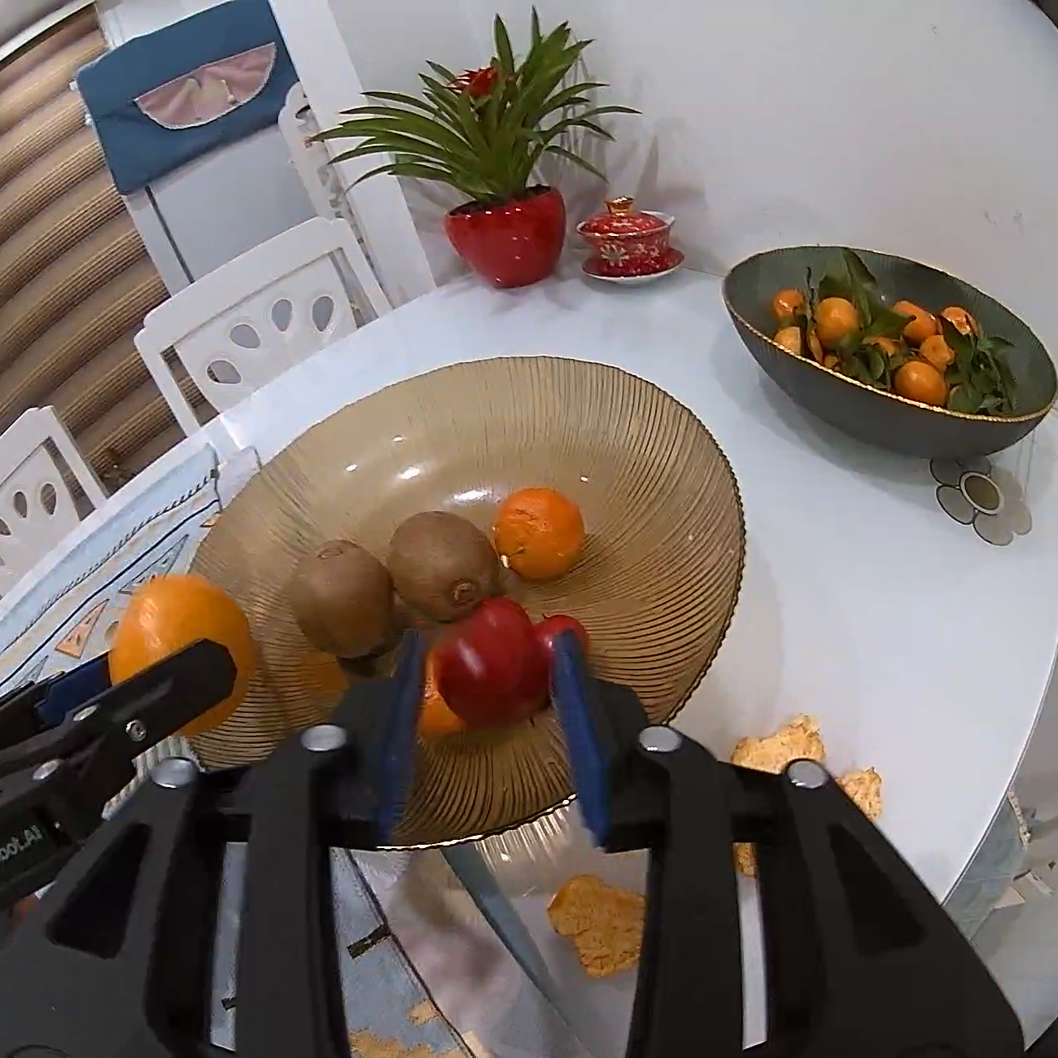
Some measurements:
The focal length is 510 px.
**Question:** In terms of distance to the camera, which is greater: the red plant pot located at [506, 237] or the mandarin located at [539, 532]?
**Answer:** red plant pot

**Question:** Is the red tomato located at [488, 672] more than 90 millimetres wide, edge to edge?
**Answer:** No

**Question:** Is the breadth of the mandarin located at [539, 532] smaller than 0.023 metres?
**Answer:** No

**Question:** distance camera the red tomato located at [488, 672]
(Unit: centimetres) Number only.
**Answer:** 17.7

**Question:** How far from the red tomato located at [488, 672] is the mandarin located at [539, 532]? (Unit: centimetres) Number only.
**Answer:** 8.2

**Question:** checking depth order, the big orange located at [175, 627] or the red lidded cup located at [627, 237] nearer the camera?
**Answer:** big orange

